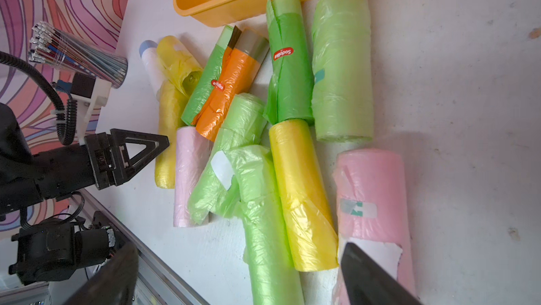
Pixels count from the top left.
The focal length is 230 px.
Q1. What's the approach-axis offset to the pink roll at (368, 173) from the fingertips, in centimetres? Leave out the unit.
A1. 8.5

Q2. Give the straight-line distance between the green roll at (341, 99) and the tool tip. Measure in centimetres. Leave out the unit.
A2. 16.1

Q3. Figure out whether the pink roll at (368, 173) lies left or right of the hand.
A3. right

